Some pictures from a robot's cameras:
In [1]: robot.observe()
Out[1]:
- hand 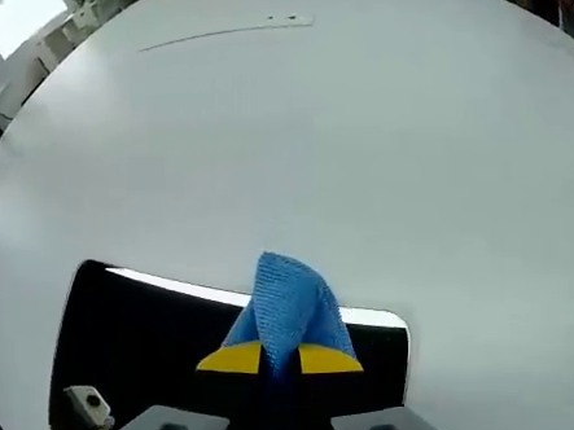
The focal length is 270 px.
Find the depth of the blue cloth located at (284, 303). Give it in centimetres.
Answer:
approx. 10.6 cm
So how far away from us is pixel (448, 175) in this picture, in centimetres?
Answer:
approx. 17.8 cm
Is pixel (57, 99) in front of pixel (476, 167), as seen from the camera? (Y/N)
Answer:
N
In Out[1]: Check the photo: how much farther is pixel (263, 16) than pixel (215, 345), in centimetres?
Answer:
approx. 23.2 cm
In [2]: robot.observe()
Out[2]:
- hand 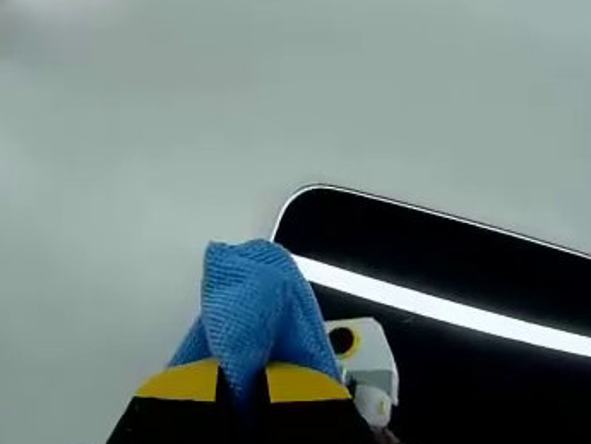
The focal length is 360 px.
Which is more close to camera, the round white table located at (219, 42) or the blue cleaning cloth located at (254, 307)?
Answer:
the blue cleaning cloth
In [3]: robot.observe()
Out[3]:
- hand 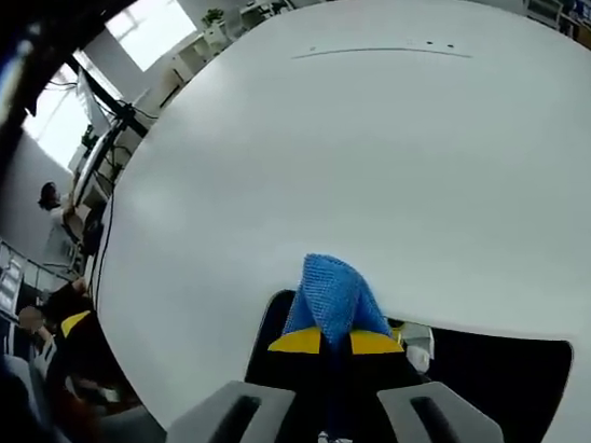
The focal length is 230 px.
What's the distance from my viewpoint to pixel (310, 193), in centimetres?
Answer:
approx. 19.2 cm
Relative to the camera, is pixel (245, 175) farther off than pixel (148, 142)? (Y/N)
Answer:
N
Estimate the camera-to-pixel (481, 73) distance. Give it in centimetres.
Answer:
approx. 17.5 cm
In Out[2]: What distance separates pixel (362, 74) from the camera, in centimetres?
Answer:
approx. 18.4 cm
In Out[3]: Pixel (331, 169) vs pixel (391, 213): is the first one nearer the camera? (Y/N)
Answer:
N
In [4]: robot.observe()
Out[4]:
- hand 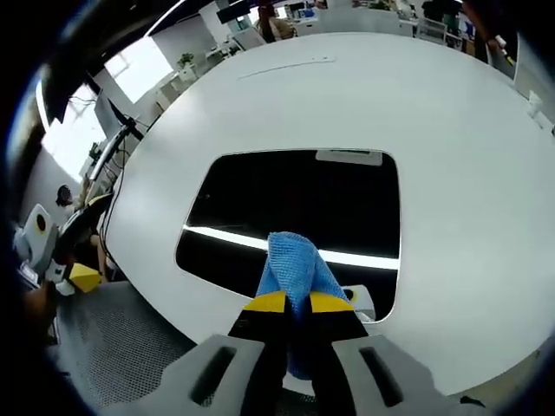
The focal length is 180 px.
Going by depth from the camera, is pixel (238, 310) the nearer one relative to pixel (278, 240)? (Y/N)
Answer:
N
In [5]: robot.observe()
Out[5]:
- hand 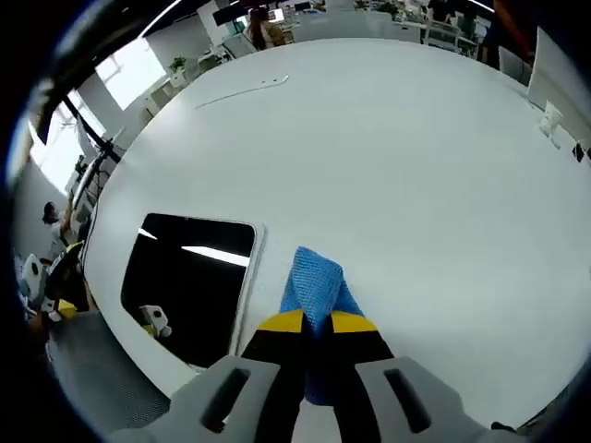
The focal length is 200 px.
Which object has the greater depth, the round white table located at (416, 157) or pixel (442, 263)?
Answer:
the round white table located at (416, 157)
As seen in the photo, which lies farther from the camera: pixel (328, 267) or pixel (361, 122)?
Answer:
pixel (361, 122)
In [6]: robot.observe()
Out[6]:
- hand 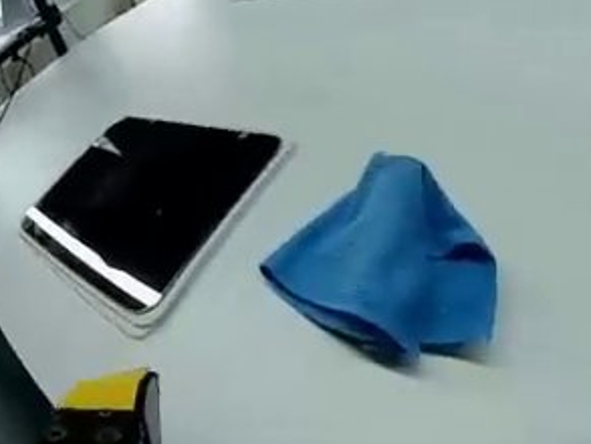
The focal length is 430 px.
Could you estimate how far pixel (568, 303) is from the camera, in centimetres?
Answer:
approx. 15.8 cm
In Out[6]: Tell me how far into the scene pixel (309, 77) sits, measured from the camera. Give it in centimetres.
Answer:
approx. 37.3 cm
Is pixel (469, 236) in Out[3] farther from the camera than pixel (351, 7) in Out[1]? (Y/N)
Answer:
N
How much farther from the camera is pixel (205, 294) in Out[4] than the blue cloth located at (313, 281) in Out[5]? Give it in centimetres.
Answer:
5.5 cm
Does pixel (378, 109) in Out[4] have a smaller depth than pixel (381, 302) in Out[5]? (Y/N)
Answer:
N
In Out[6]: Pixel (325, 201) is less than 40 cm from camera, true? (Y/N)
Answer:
Y
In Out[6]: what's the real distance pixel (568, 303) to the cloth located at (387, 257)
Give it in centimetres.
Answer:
approx. 8.5 cm
